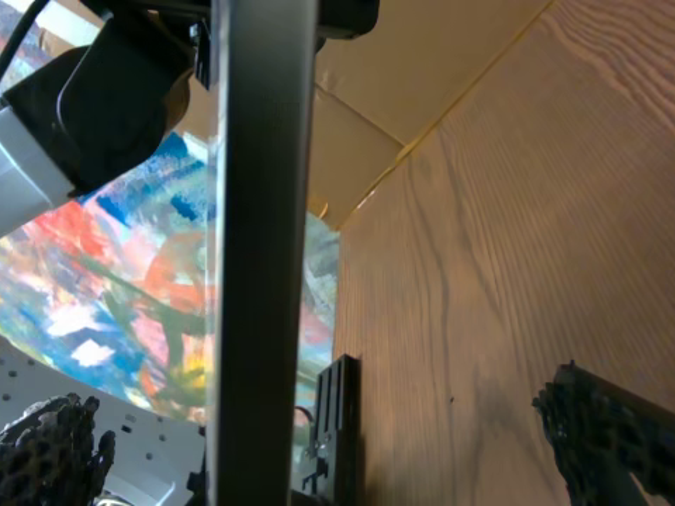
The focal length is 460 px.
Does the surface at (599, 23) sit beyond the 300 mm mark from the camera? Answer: yes
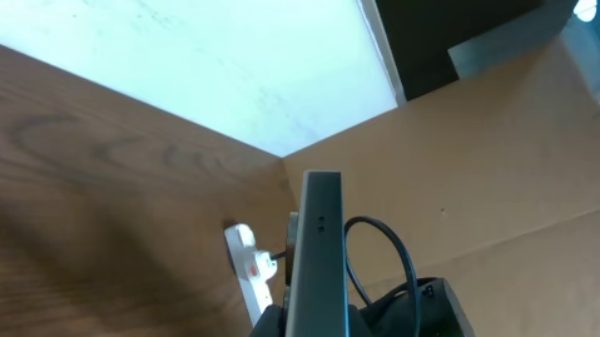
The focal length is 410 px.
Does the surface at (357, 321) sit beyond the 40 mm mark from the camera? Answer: yes
